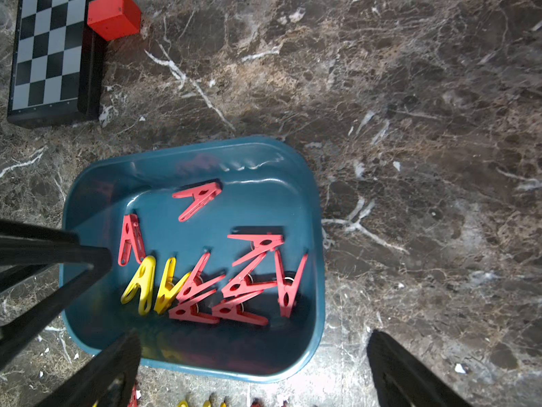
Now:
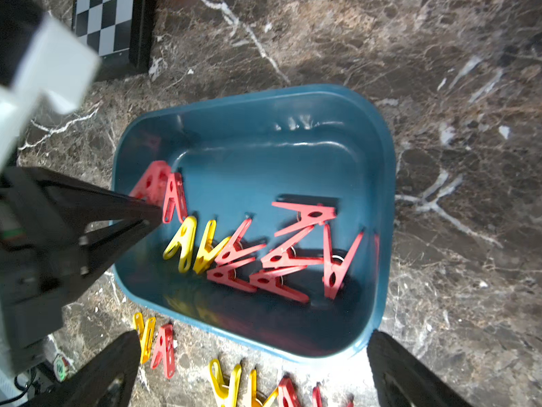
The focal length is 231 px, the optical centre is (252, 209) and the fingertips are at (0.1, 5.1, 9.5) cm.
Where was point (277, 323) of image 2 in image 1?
[241, 349]
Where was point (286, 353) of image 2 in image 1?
[251, 377]
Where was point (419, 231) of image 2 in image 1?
[349, 247]
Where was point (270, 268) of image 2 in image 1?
[231, 297]
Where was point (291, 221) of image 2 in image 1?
[246, 251]
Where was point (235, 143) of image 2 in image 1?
[190, 183]
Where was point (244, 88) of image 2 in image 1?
[194, 133]
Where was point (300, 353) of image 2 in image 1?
[263, 373]
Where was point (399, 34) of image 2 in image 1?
[316, 93]
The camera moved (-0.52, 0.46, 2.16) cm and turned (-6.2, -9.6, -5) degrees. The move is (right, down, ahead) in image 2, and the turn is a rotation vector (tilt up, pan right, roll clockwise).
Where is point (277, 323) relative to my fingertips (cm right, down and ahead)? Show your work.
Same point in image 1: (241, 349)
Lens distortion: small
Corrected for the turn = (241, 349) rotated by (6.2, 9.6, 5) degrees = (269, 317)
Parallax in x = 269 - 277 = -8 px, too small to triangulate
Estimated depth ≈ 18.2 cm
Right of the camera ≈ 2.0 cm
Down from the camera ≈ 8.3 cm
From the fingertips = (right, down, depth) - fingertips = (2.0, 8.3, 18.2) - (0.1, 5.1, 9.5) = (1.9, 3.2, 8.7) cm
Is that point where the fingertips would close? no
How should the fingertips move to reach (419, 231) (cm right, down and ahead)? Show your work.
Same point in image 1: (349, 247)
Lens distortion: small
Corrected for the turn = (349, 247) rotated by (6.2, 9.6, 5) degrees = (394, 235)
Parallax in x = 394 - 419 = -25 px
Pixels from centre = 394 - 252 = 142 px
Depth = (focal length · move right - pixels from centre · move ahead) / parallax = (231 · (-0.52) - 142 · 2.16) / (-25) = (-120.12 - 306.72) / (-25) = -426.84 / (-25) = 17.1 cm
Right of the camera = (x - centre x) · depth / focal length = (419 - 252) · 17.1 / 231 = 12.4 cm
Down from the camera = (y - centre y) · depth / focal length = (231 - 209) · 17.1 / 231 = 1.6 cm
From the fingertips = (right, down, depth) - fingertips = (12.4, 1.6, 17.1) - (0.1, 5.1, 9.5) = (12.3, -3.5, 7.6) cm
Is that point where the fingertips would close? no
